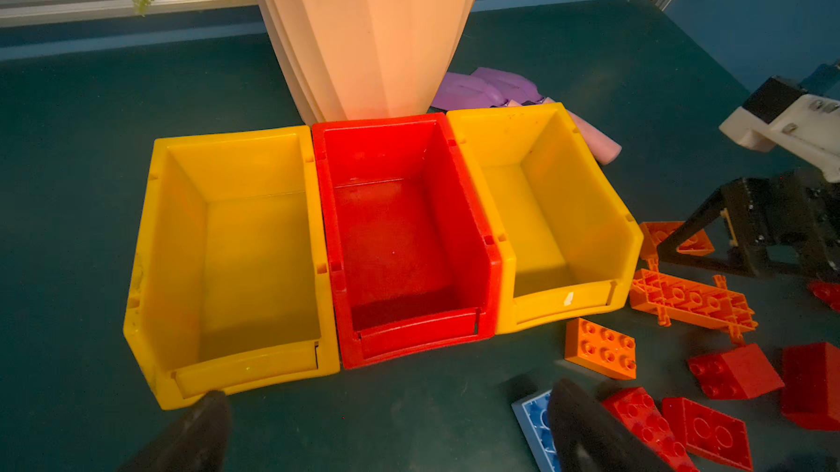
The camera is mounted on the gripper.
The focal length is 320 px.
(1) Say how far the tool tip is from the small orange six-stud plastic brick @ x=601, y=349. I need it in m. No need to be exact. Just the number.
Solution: 0.25
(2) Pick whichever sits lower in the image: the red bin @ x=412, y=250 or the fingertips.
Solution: the fingertips
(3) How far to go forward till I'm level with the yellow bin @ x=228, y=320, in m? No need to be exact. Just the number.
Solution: 0.14
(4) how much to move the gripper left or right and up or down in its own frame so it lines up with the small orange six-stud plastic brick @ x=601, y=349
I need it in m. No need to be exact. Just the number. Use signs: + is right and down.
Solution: (0.18, 0.13)
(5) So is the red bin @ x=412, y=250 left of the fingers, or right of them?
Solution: right
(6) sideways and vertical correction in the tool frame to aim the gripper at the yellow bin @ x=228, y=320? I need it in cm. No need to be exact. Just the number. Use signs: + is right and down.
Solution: (-13, 10)
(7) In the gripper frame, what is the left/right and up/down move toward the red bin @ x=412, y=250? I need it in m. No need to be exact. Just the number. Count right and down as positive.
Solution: (0.03, 0.08)
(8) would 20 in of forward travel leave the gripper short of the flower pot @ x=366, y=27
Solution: no
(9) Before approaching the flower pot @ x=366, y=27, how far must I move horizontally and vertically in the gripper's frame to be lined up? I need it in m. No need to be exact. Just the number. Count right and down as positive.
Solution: (-0.01, -0.10)
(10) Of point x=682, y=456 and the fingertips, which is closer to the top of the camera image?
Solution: the fingertips
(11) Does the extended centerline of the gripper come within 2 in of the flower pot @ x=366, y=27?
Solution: no
